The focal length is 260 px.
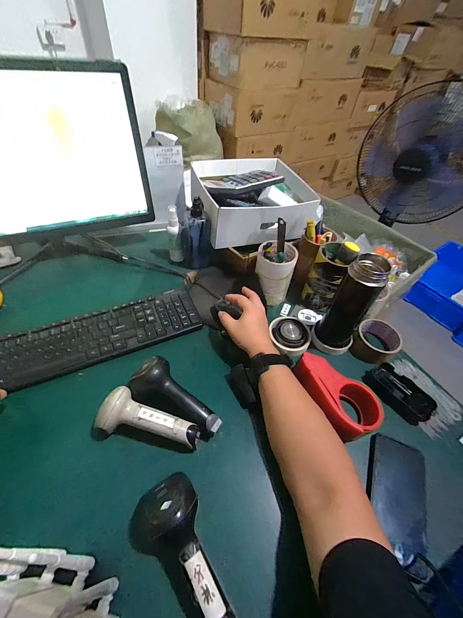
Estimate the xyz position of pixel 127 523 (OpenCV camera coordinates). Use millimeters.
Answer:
(-137, 282, 340)

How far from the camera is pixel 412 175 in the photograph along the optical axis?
927mm

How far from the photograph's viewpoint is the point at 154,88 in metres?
1.575

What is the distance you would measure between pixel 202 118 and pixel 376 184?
3.248ft

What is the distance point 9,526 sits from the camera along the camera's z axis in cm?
32.9

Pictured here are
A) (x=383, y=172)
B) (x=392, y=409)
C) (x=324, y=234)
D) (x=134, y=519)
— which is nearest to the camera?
(x=134, y=519)

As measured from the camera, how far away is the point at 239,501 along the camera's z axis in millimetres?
365

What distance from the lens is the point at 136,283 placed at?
646 millimetres

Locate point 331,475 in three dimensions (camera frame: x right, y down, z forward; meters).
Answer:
(0.122, 0.203, 0.315)

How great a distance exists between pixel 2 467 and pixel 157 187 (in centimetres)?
68.2

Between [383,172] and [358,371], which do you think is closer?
[358,371]

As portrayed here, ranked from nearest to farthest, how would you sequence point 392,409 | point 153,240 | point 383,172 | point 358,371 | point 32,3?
point 392,409 → point 358,371 → point 153,240 → point 383,172 → point 32,3

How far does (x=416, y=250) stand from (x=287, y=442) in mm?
872

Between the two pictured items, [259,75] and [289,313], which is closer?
[289,313]

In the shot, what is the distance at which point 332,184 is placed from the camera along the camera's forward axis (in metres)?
2.482

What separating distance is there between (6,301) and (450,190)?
4.223 ft

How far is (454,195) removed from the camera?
0.824 m

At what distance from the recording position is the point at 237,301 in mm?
507

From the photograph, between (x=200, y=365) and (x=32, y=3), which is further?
(x=32, y=3)

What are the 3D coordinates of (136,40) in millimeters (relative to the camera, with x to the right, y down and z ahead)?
(-516, -1460, 1403)

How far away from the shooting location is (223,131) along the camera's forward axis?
162.4 cm

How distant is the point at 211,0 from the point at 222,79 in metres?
0.321

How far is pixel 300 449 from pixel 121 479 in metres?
0.259
